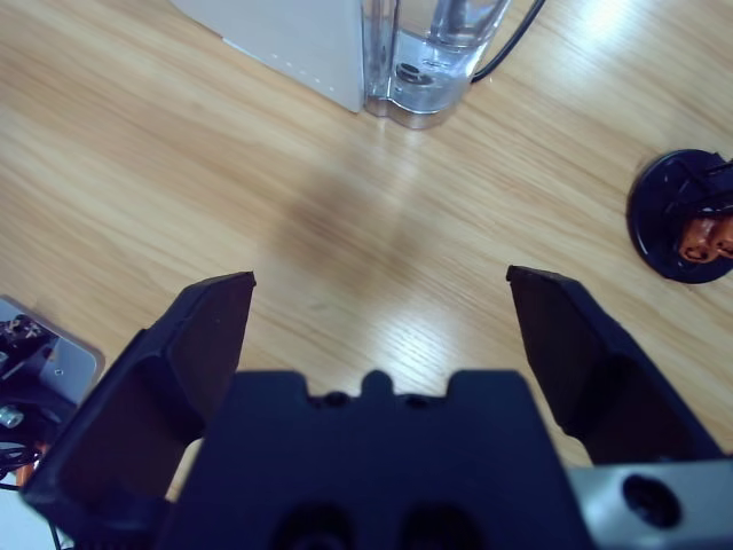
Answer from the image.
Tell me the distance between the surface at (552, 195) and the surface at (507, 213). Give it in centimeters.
4.0 centimeters
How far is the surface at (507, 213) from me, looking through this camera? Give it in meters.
0.278 meters
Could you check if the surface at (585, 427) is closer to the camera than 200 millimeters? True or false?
True
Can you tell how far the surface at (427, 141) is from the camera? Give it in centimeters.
27.7 centimeters
